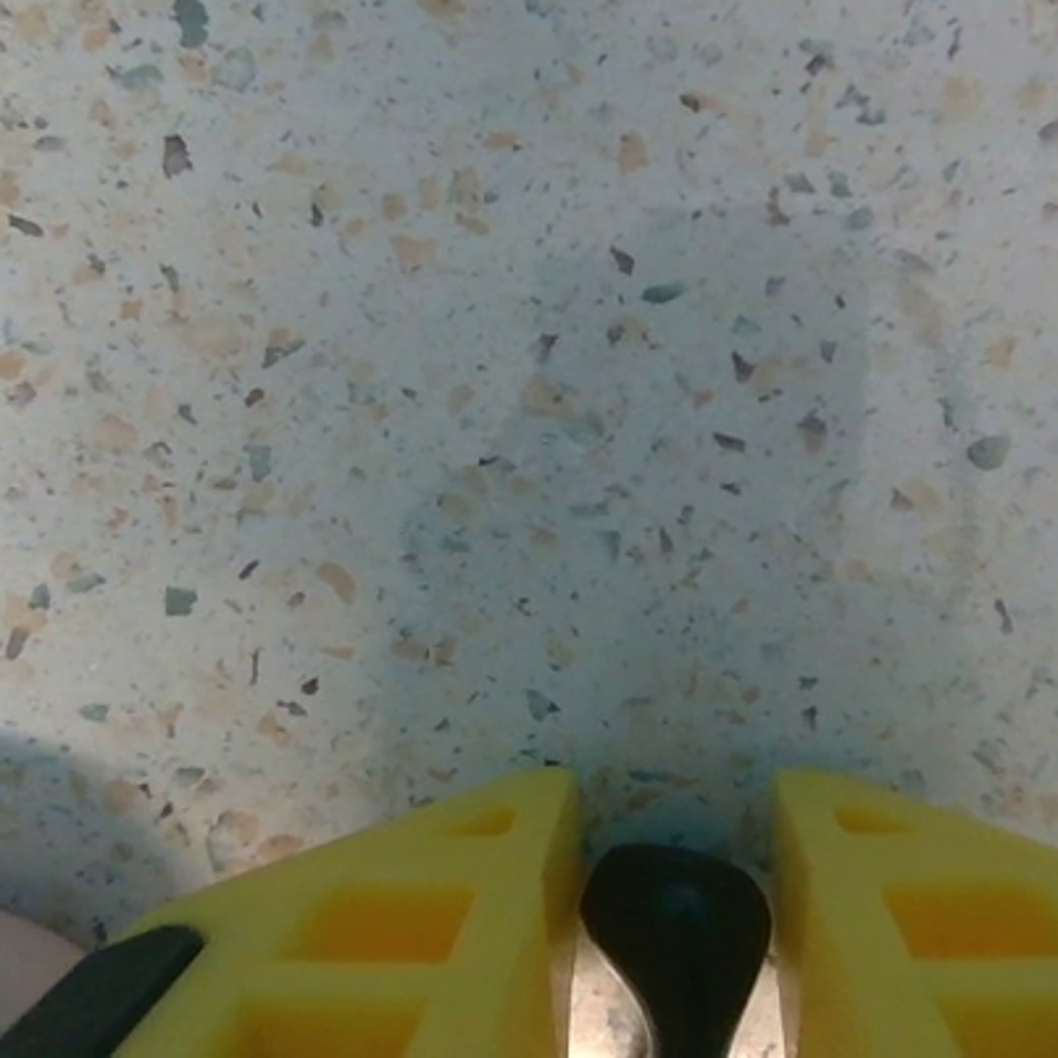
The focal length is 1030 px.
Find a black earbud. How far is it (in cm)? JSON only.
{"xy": [675, 948], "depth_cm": 8.6}
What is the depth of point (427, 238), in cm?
9.1
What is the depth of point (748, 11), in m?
0.088
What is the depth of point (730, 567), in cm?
9.2
